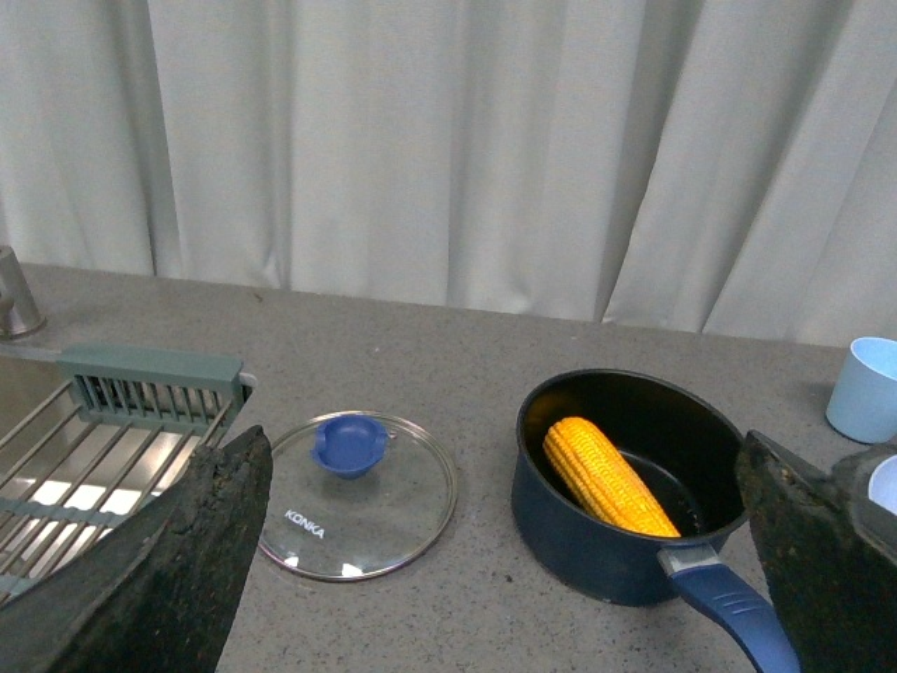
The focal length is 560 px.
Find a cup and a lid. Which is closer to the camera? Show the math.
Cup: pixel (861, 412), depth ~ 53.8 cm
Lid: pixel (362, 498), depth ~ 45.3 cm
Depths: 45.3 < 53.8
Closer to the camera: lid
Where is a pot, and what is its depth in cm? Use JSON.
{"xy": [680, 445], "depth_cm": 46.2}
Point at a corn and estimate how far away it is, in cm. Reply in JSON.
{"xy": [608, 490], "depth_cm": 40.4}
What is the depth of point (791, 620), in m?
0.085
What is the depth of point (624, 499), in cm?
39.6
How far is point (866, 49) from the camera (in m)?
0.507
